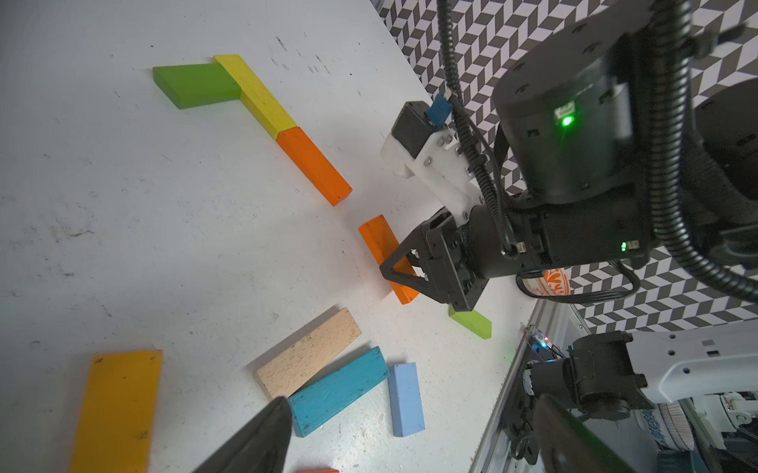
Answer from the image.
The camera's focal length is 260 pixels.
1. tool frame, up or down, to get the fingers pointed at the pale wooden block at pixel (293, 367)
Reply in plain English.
In the tool frame, the vertical direction toward the pale wooden block at pixel (293, 367) is down.
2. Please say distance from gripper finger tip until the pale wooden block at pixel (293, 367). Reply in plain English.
My estimate: 14.9 cm.
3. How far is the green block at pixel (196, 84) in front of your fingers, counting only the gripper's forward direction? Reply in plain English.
I'd say 22.1 cm.
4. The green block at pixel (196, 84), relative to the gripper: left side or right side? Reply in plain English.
Hmm, left.
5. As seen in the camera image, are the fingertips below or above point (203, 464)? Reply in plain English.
The fingertips appear above point (203, 464) in the camera image.
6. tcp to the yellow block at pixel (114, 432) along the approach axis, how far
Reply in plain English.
2.4 cm from the fingertips.
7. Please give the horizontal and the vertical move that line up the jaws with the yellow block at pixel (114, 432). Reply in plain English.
Move the gripper 15.6 cm to the left and 5.9 cm down.
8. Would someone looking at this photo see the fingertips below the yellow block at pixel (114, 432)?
No.
